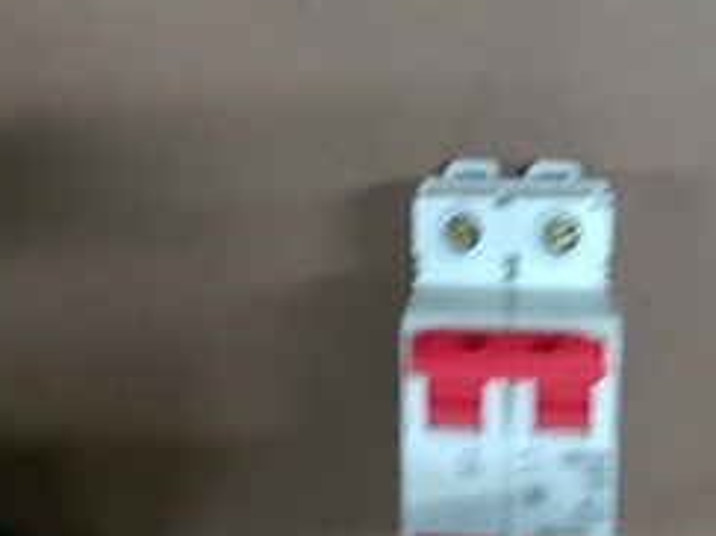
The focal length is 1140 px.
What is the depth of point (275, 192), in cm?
25.4
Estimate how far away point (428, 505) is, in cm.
19.4
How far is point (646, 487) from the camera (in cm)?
25.7
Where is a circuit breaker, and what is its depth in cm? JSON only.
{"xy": [511, 381], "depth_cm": 18.5}
